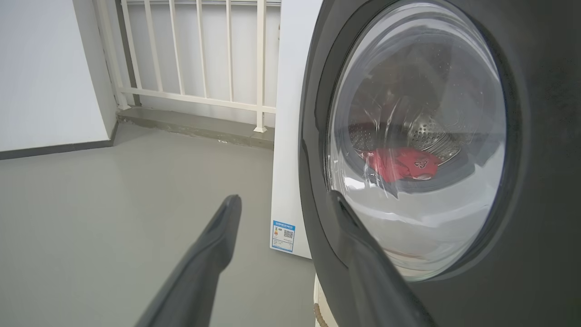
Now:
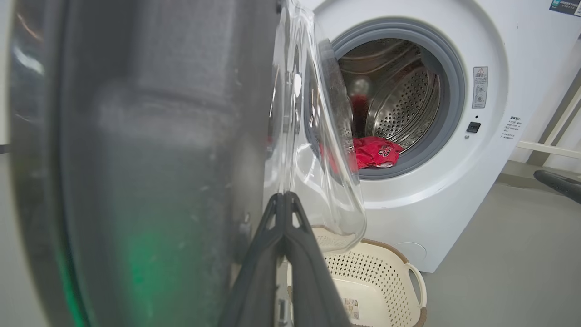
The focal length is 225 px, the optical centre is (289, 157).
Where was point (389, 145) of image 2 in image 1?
[426, 157]
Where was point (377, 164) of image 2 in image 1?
[414, 176]
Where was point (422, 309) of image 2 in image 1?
out of view
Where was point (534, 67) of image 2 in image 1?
out of view
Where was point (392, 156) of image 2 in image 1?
[430, 168]
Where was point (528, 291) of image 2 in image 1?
out of view
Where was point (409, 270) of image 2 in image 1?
hidden
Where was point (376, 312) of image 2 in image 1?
out of view
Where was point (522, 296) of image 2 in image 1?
out of view
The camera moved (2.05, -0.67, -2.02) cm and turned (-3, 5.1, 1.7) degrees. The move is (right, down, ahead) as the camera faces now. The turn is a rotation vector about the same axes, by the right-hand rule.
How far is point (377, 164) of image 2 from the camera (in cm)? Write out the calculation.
In image 1: (414, 176)
Lens distortion: small
With the camera's turn undone = (414, 176) rotated by (3, -5.1, -1.7) degrees = (389, 160)
Shift in x = 389 − 377 = 12 px
Pixels from centre = 389 − 289 = 100 px
Depth = (focal length × move right − pixels from centre × move ahead) / shift = (225 × 2.05 − 100 × (-2.02)) / 12 = (461.25 − (-202)) / 12 = 663.25 / 12 = 55.3 cm
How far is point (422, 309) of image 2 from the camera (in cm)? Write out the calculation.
In image 1: out of view, so can't triangulate
Depth ≈ 42.7 cm
